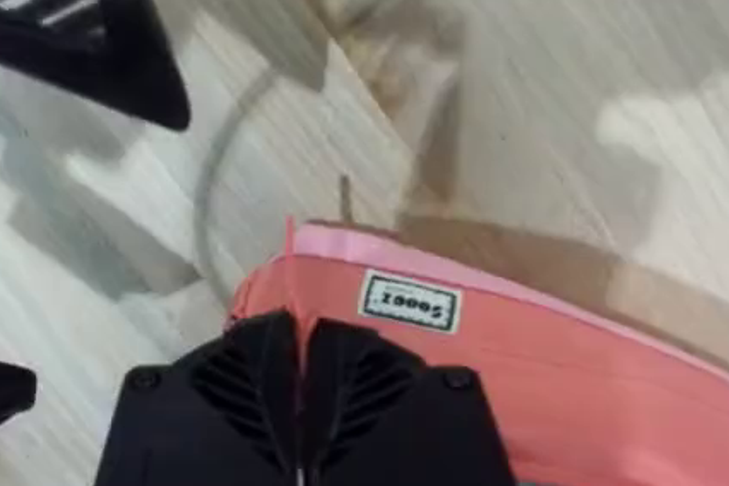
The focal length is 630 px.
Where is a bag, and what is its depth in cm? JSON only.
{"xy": [598, 392], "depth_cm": 20.8}
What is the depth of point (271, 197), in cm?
27.1
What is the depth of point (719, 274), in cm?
23.9
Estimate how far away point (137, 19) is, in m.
0.120
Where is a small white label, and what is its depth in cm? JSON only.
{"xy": [408, 302], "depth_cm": 23.1}
